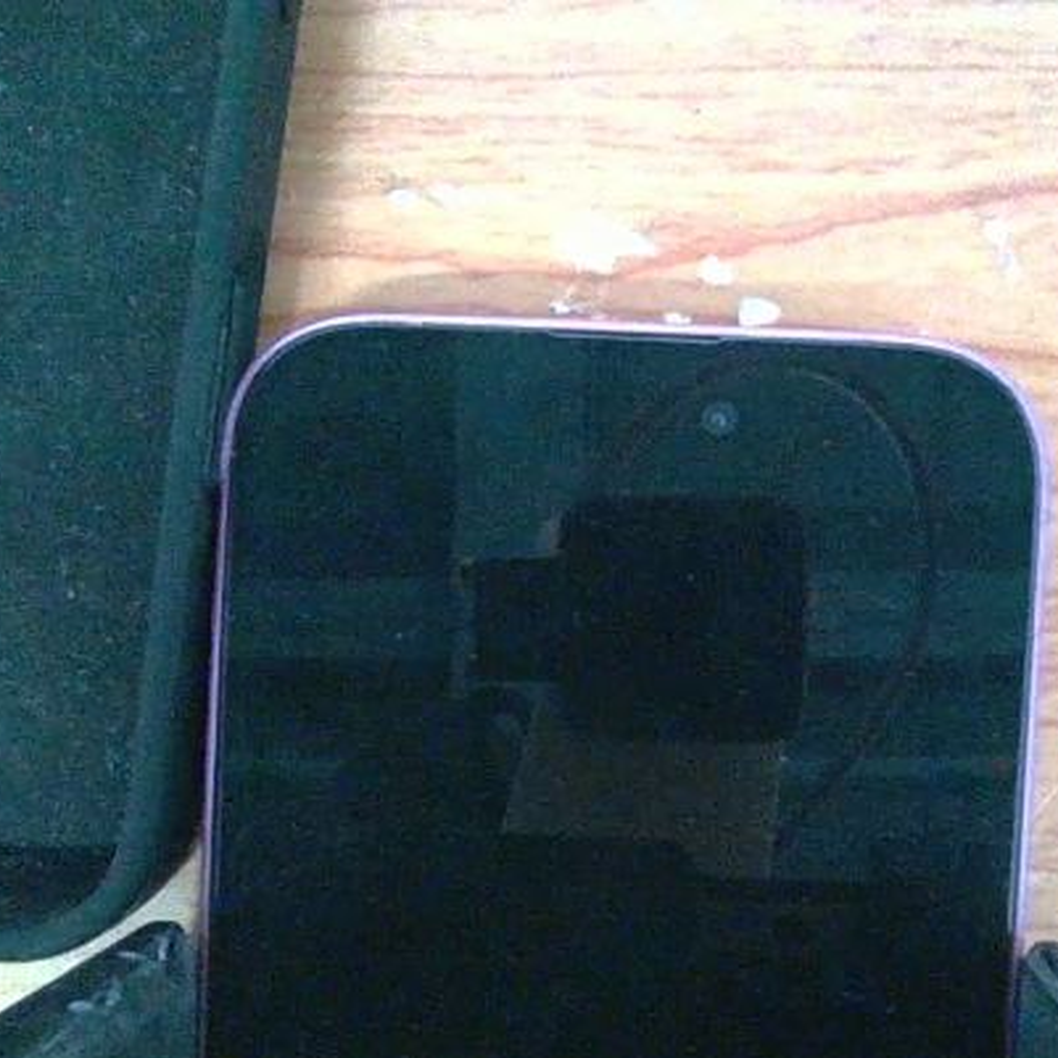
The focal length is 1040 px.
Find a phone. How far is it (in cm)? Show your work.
Location: (623, 679)
Opposite edges: (210, 787), (1028, 818)
Span in pixels = √((1028 − 210)² + (818 − 787)²) = 819 px
Actual span ≈ 7.2 cm
Distance from the camera = focal length × actual span / span in pixels = 1040 × 7.2 / 819 = 9.1 cm
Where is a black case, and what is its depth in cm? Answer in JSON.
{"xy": [14, 199], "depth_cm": 9.4}
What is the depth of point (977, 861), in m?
0.091
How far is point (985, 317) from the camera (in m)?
0.098
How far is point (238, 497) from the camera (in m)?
0.091
